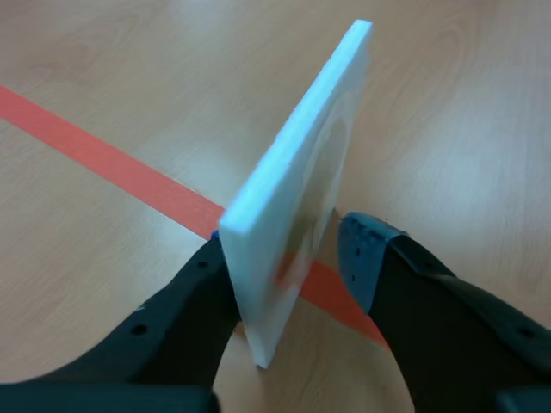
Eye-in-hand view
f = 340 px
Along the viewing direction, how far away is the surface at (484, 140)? About 196mm.
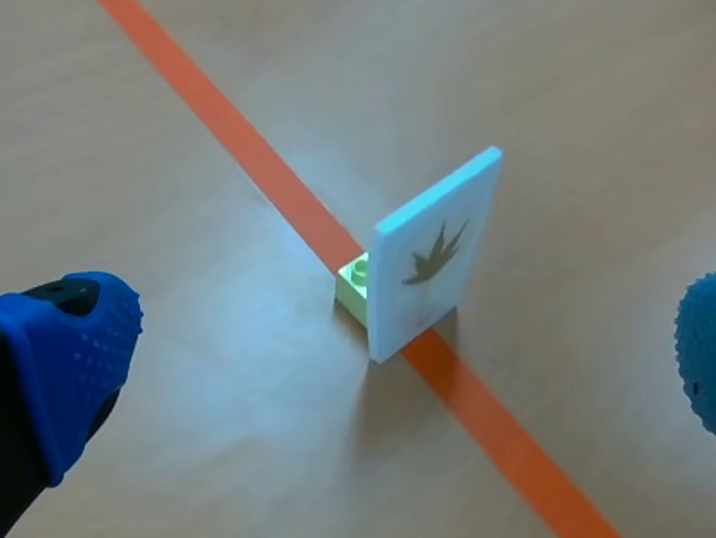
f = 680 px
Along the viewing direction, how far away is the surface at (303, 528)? About 240mm.
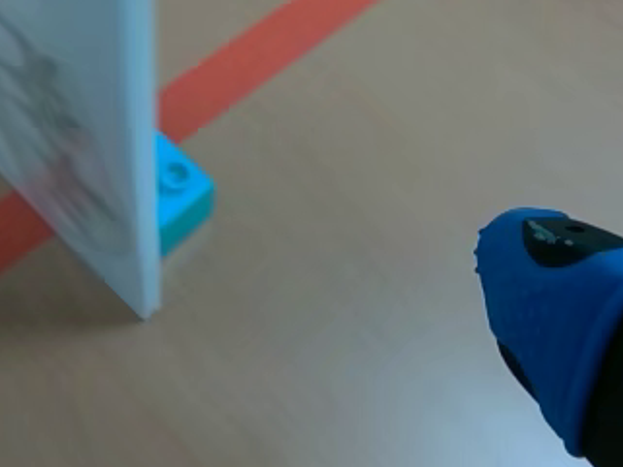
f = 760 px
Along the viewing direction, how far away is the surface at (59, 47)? About 122mm.
